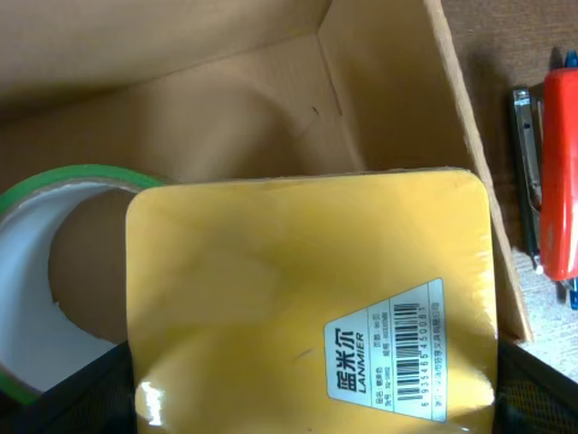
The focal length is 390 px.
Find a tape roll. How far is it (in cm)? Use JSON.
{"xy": [27, 345], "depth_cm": 15.2}
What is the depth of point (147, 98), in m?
0.181
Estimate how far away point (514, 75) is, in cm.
21.6
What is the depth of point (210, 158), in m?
0.187
